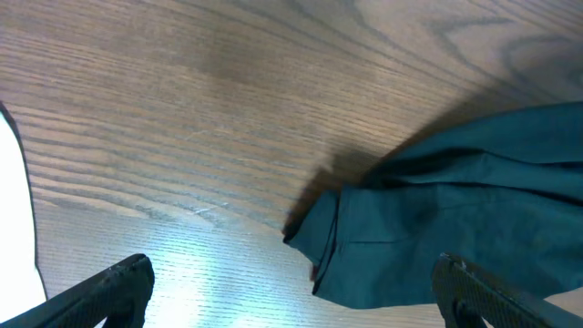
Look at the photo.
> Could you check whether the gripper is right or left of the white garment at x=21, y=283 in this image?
Right
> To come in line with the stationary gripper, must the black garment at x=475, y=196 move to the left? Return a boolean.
True
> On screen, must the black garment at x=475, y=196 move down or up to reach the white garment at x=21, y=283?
Down
